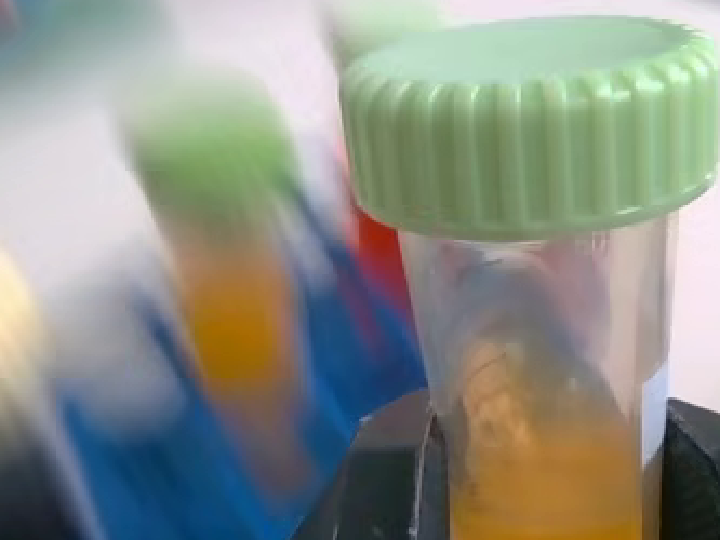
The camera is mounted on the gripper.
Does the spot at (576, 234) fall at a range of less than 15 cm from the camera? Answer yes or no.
yes

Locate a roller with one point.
no roller in this image

